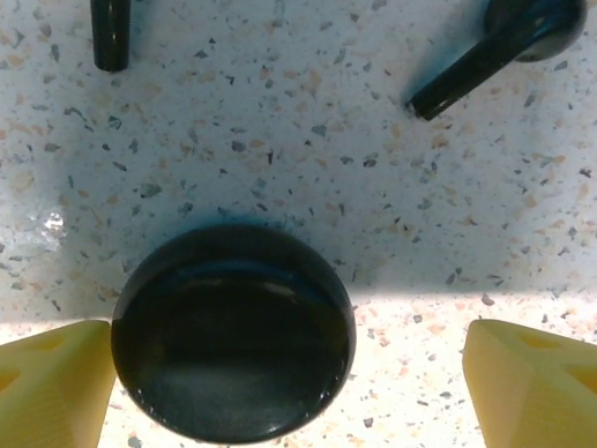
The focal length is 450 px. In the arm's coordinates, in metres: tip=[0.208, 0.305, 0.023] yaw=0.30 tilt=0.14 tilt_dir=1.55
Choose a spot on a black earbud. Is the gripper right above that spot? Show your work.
Black earbud: at (536, 12)
Where the gripper would land: (288, 343)
Gap right in the picture ≈ 0.040 m
Gap up in the picture ≈ 0.063 m
Picture right, in the arm's axes = (cos(yaw), sin(yaw)) = (cos(0.30), sin(0.30)) = (0.955, 0.296)
Picture up, in the arm's axes = (-sin(yaw), cos(yaw)) = (-0.296, 0.955)
Move = gap right * picture right + gap up * picture up = 0.040 * (0.955, 0.296) + 0.063 * (-0.296, 0.955) = (0.020, 0.072) m
New position = tip + move = (0.208, 0.305) + (0.020, 0.072) = (0.228, 0.377) m
Distance to move = sqrt(0.020^2 + 0.072^2) = 0.075 m
Lined up (within 0.02 m)? 0.075 >= 0.02, so no
